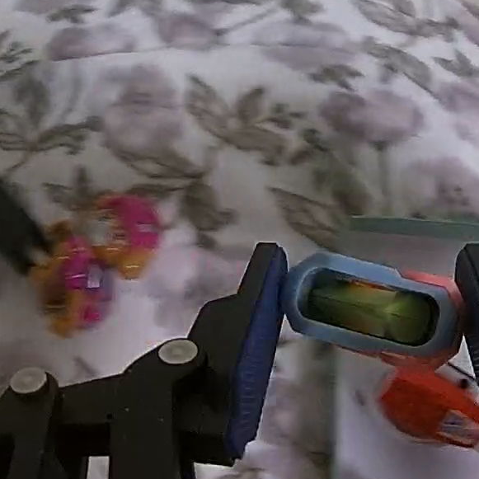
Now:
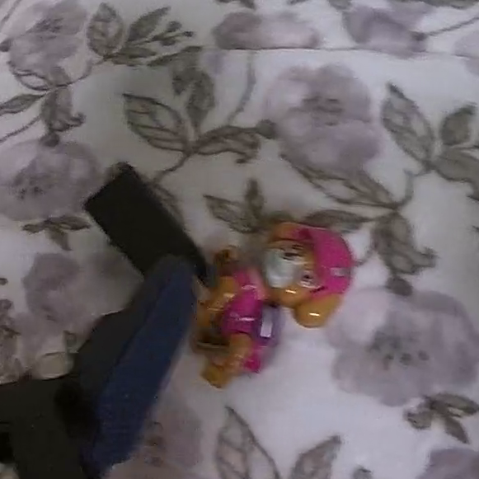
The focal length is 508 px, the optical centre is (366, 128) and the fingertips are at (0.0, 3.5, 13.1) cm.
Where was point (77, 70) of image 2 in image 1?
out of view
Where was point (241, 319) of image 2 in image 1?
[73, 276]
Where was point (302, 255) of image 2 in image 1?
[113, 216]
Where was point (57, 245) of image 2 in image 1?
out of view
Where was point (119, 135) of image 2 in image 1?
out of view
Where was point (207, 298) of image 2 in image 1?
[46, 262]
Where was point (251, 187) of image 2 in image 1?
[80, 173]
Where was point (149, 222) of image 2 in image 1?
[2, 211]
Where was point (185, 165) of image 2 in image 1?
[28, 161]
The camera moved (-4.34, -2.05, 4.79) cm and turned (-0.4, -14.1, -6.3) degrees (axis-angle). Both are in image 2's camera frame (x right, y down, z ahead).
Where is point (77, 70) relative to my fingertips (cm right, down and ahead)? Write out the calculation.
Same point in image 1: out of view, so can't triangulate
Depth: about 28.0 cm
Right of the camera: about -18.2 cm
Down from the camera: about -3.6 cm
From the fingertips = (right, down, depth) - fingertips = (-18.2, -3.6, 28.0) - (0.0, 3.5, 13.1) = (-18.2, -7.1, 14.9) cm
Between the fingers? no
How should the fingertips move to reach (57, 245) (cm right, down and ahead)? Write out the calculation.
Same point in image 1: out of view, so can't triangulate
Depth: about 21.6 cm
Right of the camera: about -15.5 cm
Down from the camera: about 5.9 cm
From the fingertips = (right, down, depth) - fingertips = (-15.5, 5.9, 21.6) - (0.0, 3.5, 13.1) = (-15.5, 2.4, 8.5) cm
Between the fingers? no
